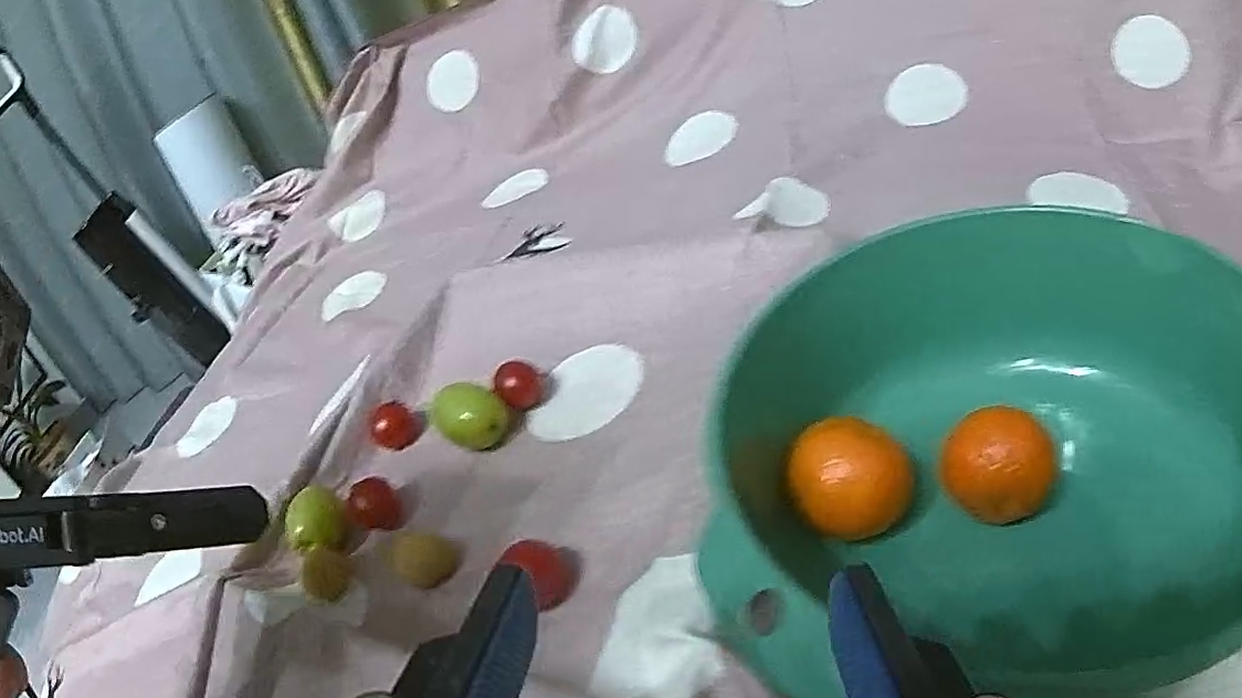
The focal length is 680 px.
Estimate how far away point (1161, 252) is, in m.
0.210
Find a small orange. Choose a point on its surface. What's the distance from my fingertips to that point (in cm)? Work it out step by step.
Where the fingertips would meet: at (696, 596), depth ≈ 12.9 cm
Small orange: at (849, 477), depth ≈ 22.8 cm
Ahead = object depth − fingertip depth = 22.8 − 12.9 = 9.9 cm
Right of the fingertips ≈ 5.3 cm
Down from the fingertips ≈ -1.3 cm
Distance = √(ahead² + right² + down²) = √(9.9² + 5.3² + (-1.3)²) = 11.3 cm
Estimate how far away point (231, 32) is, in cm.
97.6
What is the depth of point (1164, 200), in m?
0.344
